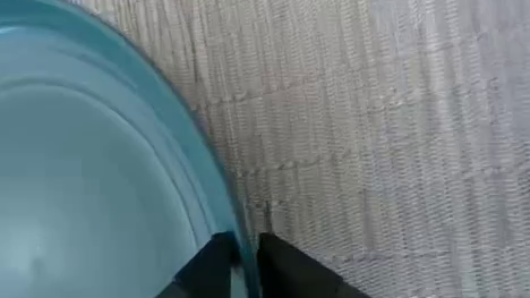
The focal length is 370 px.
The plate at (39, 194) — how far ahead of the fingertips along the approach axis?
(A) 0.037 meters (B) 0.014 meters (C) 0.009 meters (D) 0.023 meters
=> A
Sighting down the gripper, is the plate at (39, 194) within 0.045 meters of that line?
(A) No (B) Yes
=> A
